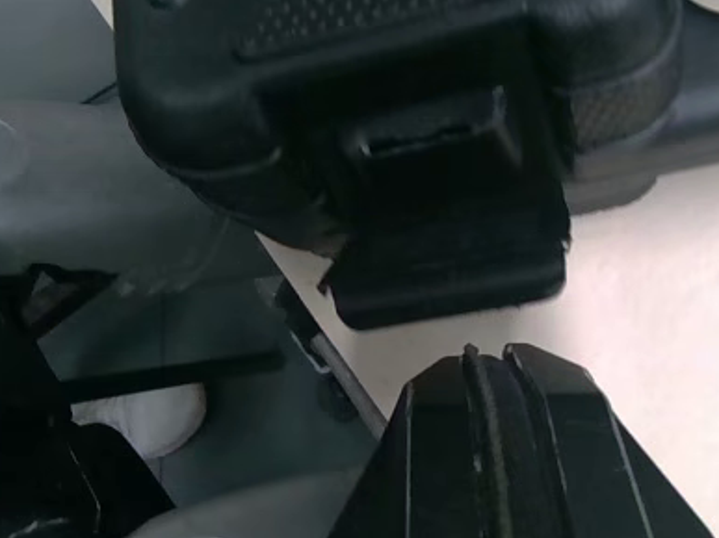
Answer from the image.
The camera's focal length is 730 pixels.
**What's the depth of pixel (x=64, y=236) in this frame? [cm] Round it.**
38 centimetres.

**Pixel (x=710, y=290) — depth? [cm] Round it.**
13 centimetres.

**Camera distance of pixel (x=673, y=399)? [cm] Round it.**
13 centimetres.

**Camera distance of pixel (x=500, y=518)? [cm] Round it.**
6 centimetres.

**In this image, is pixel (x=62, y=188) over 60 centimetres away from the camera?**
No.

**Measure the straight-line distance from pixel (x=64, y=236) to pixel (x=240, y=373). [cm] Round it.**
48 centimetres.

